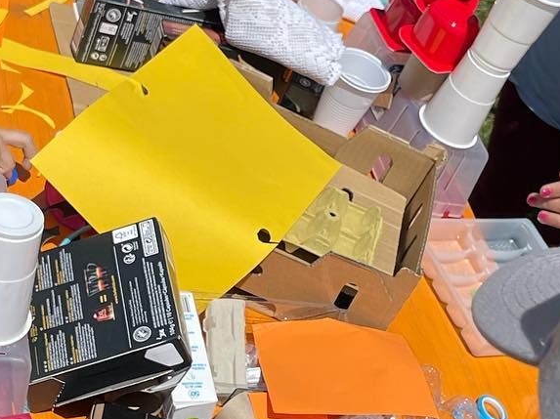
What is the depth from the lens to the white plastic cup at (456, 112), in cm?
245.1
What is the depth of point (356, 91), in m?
2.44
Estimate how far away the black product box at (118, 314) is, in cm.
182.2
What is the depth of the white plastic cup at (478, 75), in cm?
241.8
